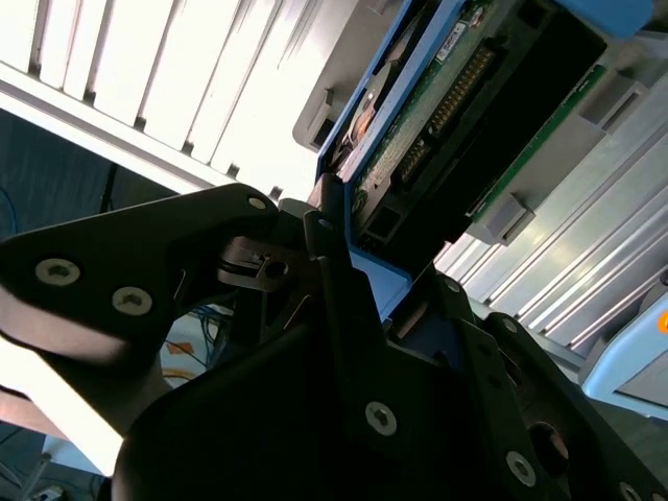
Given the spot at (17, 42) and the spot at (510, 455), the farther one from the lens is the spot at (17, 42).
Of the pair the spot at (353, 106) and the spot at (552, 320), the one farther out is the spot at (552, 320).
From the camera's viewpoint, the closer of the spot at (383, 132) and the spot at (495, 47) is the spot at (495, 47).
